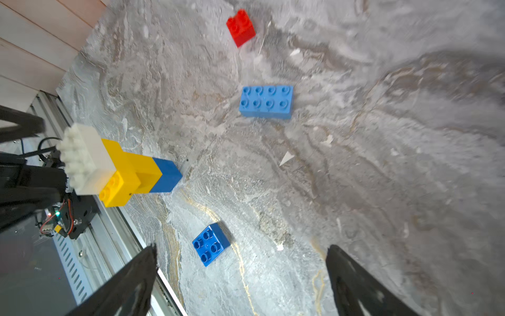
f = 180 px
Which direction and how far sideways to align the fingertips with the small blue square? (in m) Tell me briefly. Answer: Close to 0.040 m left.
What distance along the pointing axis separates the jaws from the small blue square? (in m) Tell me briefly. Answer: 0.083 m from the fingertips.
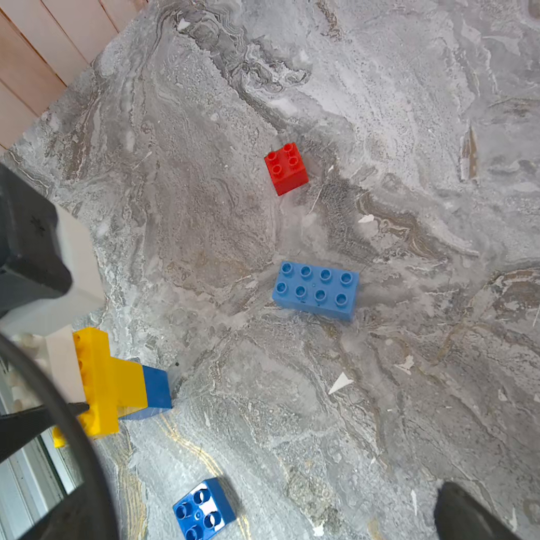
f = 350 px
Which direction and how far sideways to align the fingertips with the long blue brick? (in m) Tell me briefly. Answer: Close to 0.034 m right.
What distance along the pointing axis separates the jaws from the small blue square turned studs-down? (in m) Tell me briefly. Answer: 0.099 m from the fingertips.
